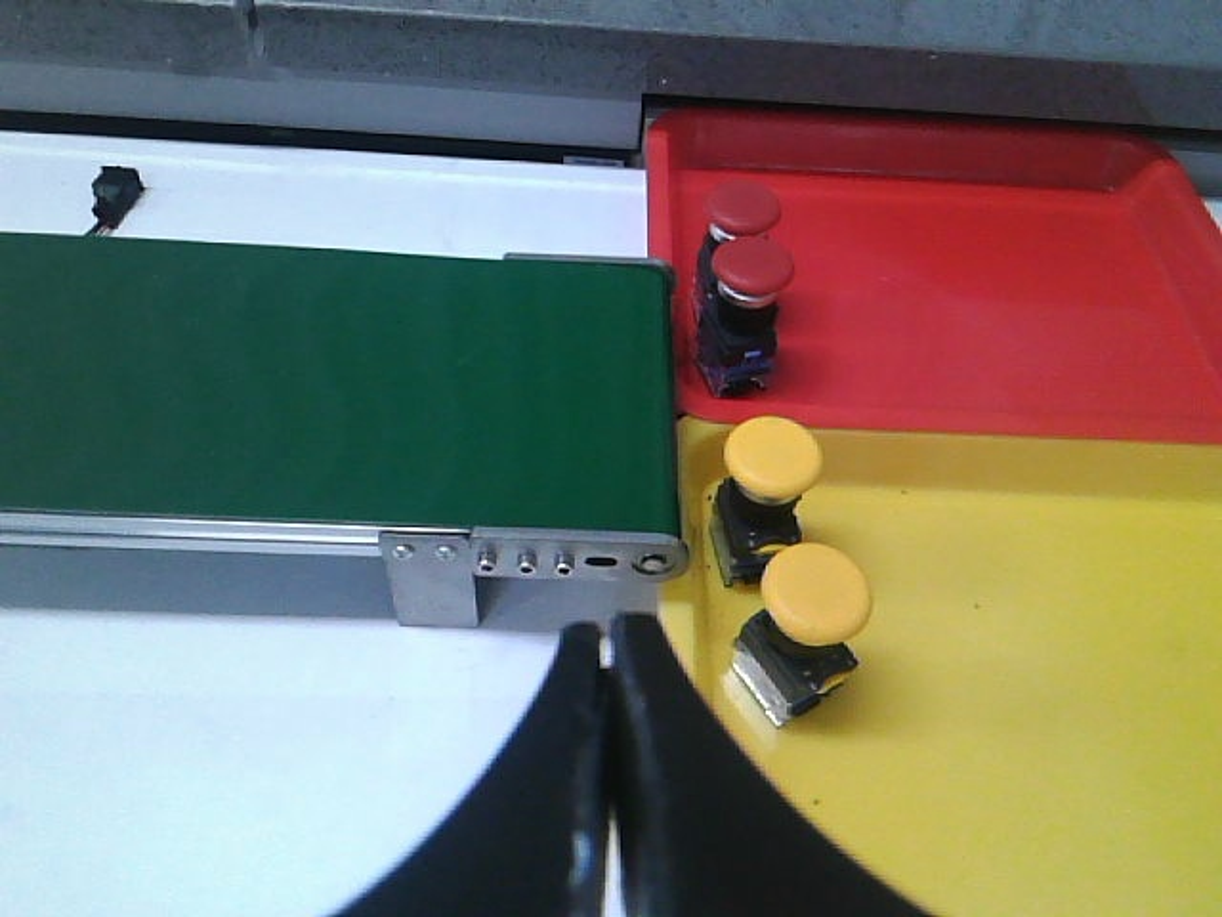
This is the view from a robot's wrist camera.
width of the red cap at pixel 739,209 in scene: 3.5 centimeters.
